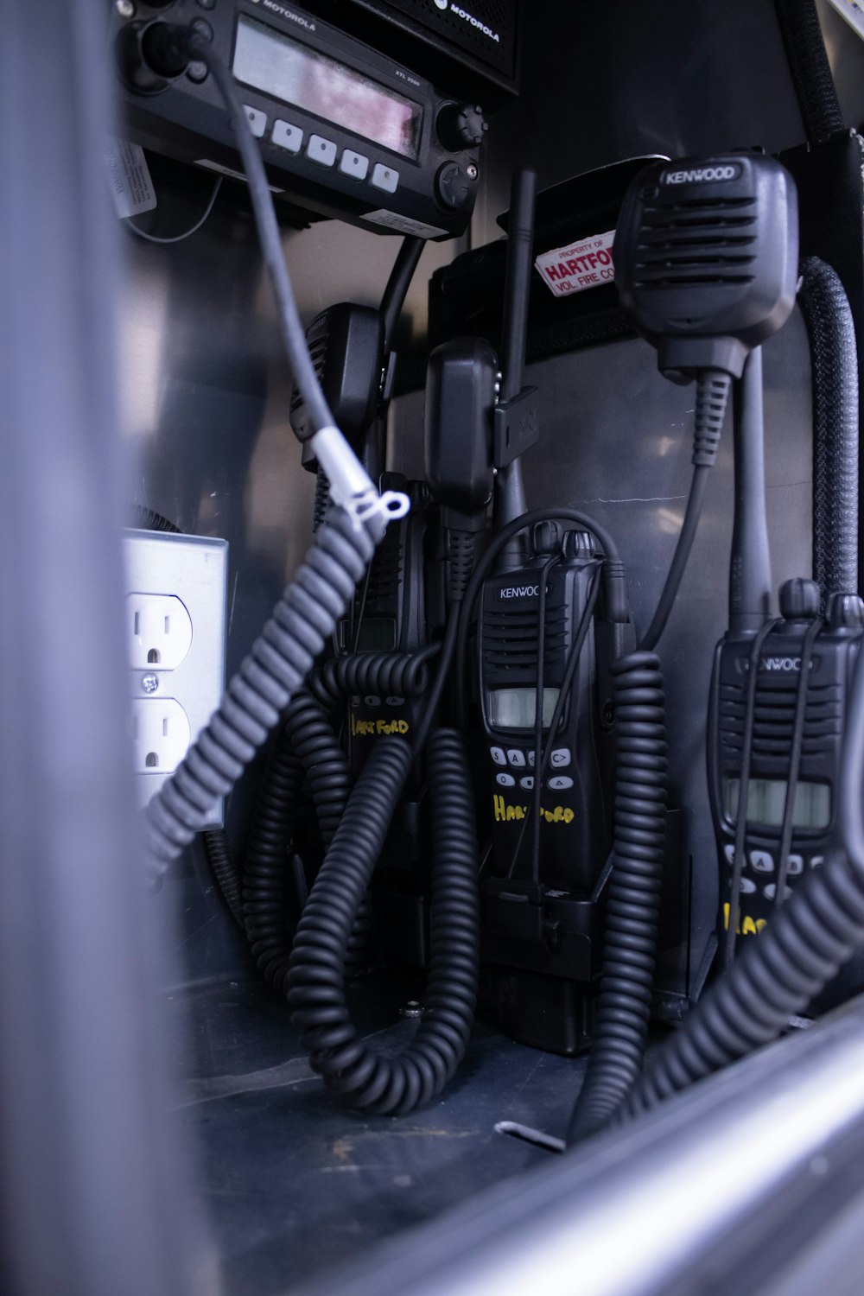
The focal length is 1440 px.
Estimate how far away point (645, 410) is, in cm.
63.5
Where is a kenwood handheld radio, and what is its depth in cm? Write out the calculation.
Location: (511, 709)
Edge pixels: (537, 528), (548, 886)
Size in pixels = sqrt((548 - 537)**2 + (886 - 528)**2) = 358 px
Real size ~ 13.9 cm
Distance from the camera = focal length * real size / size in pixels = 1440 * 13.9 / 358 = 55.9 cm
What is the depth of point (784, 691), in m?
0.487
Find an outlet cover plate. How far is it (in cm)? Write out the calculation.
Location: (209, 629)
Edge pixels: (178, 536), (206, 826)
Size in pixels = sqrt((206 - 178)**2 + (826 - 536)**2) = 291 px
Real size ~ 10.8 cm
Distance from the camera = focal length * real size / size in pixels = 1440 * 10.8 / 291 = 53.4 cm
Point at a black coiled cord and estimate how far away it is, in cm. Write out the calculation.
Location: (640, 822)
Edge pixels: (599, 1127), (708, 371)
Size in pixels = sqrt((708 - 599)**2 + (1127 - 371)**2) = 764 px
Real size ~ 27.4 cm
Distance from the camera = focal length * real size / size in pixels = 1440 * 27.4 / 764 = 51.6 cm
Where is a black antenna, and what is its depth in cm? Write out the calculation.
Location: (516, 365)
Edge pixels: (508, 568), (524, 168)
Size in pixels = sqrt((524 - 508)**2 + (568 - 168)**2) = 400 px
Real size ~ 17.3 cm
Distance from the camera = focal length * real size / size in pixels = 1440 * 17.3 / 400 = 62.3 cm
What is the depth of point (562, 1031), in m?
0.553
